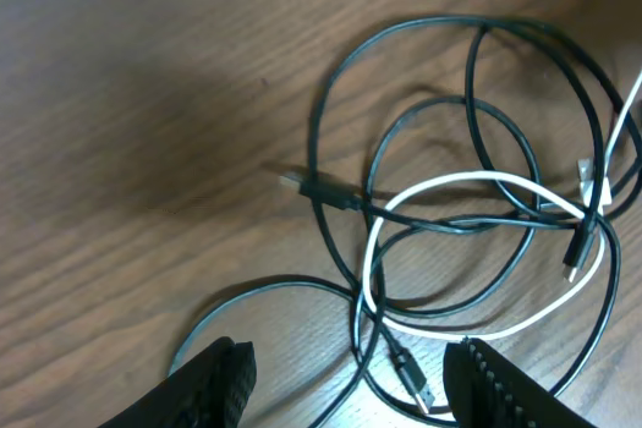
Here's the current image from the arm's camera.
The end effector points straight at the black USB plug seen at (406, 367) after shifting 32 mm to the right and 102 mm down.
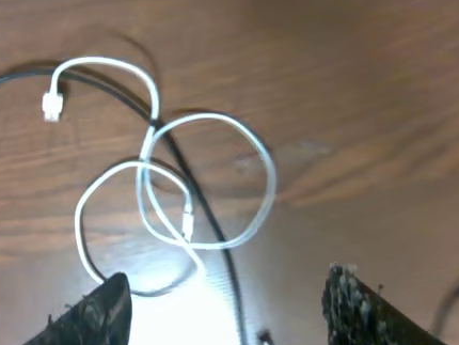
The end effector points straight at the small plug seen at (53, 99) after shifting 138 mm to the left and 13 mm up.
